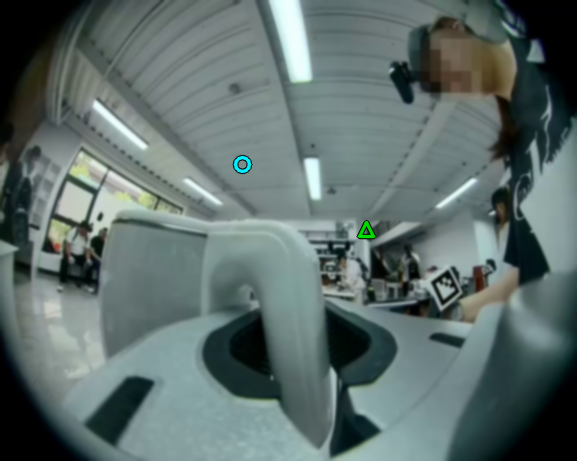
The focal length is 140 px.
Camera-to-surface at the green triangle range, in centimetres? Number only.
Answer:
690
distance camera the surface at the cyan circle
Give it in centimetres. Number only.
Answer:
248
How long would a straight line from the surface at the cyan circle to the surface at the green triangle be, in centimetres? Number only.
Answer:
680
